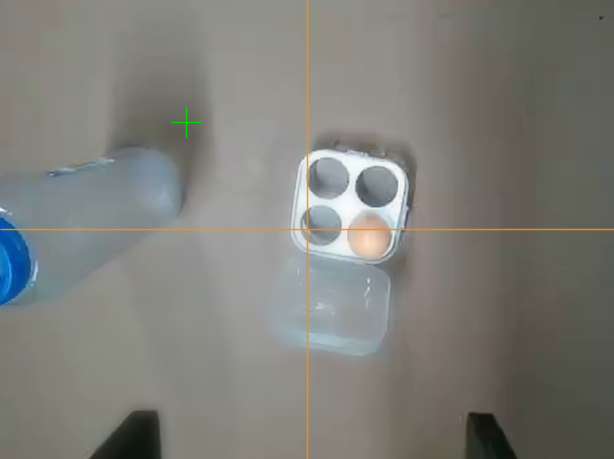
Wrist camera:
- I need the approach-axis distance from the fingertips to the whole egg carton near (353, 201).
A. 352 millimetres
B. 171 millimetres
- A
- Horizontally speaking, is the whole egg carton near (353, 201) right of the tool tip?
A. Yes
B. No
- A
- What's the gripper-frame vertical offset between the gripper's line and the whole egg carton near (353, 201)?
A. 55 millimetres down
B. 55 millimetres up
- B
